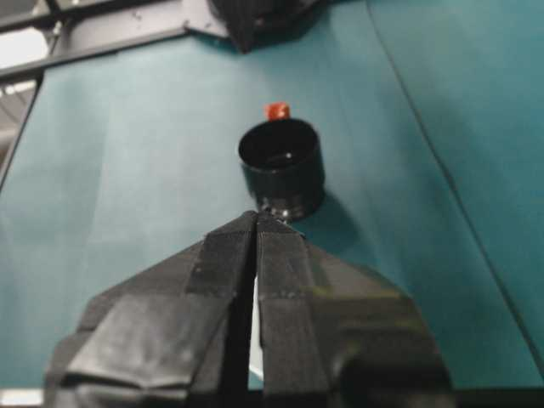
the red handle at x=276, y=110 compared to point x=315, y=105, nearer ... red handle at x=276, y=110
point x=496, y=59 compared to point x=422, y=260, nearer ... point x=422, y=260
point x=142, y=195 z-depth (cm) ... 54
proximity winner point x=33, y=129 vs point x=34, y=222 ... point x=34, y=222
